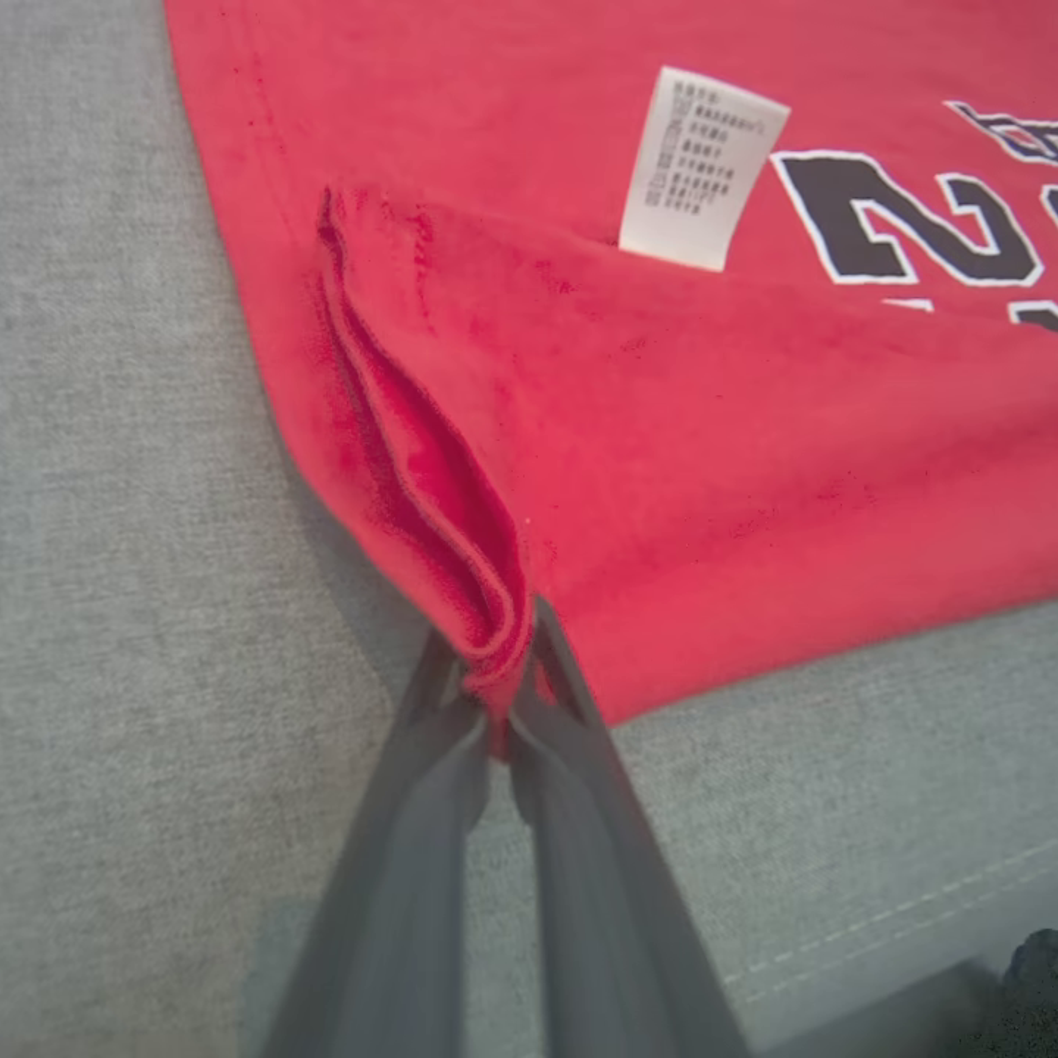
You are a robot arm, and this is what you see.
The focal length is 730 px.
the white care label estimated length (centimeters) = 3
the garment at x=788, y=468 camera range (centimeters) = 14
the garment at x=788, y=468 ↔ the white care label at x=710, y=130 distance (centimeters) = 6
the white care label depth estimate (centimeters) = 13
